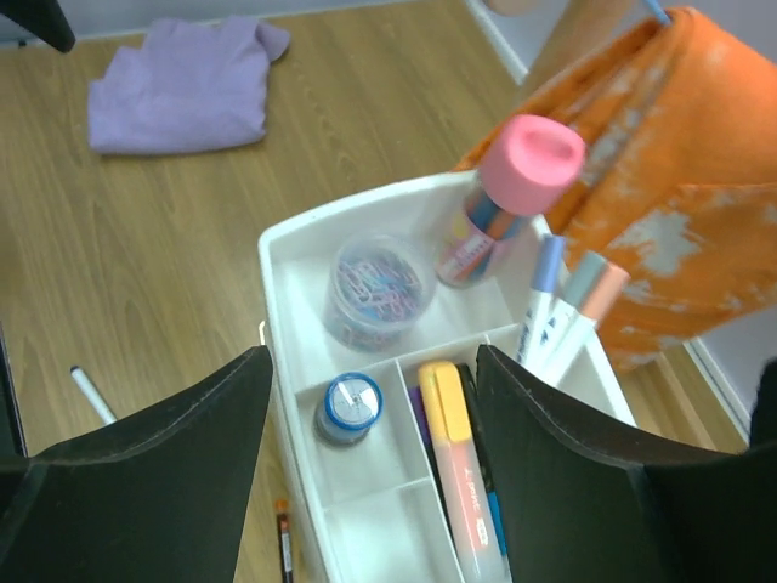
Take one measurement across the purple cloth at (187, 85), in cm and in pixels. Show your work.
True size ≈ 18.9 cm
Edges: (90, 89), (265, 83)
Apparent size = √((265 − 90)² + (89 − 83)²) = 175 px
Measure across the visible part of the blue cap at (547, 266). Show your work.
True size ≈ 3.0 cm
Edges: (541, 291), (555, 235)
Apparent size = √((555 − 541)² + (291 − 235)²) = 58 px
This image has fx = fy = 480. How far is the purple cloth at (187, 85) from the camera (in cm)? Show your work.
Depth = focal length × true size / apparent size = 480 × 18.9 / 175 = 51.8 cm
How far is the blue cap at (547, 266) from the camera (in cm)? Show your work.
Depth = focal length × true size / apparent size = 480 × 3.0 / 58 = 24.8 cm
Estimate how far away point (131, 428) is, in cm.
8.6
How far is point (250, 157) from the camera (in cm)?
57.3
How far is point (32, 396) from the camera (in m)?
0.428
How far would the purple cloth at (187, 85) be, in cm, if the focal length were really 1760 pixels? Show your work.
Depth = focal length × true size / apparent size = 1760 × 18.9 / 175 = 190.1 cm
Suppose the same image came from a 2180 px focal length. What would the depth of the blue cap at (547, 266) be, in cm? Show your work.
Depth = focal length × true size / apparent size = 2180 × 3.0 / 58 = 112.8 cm
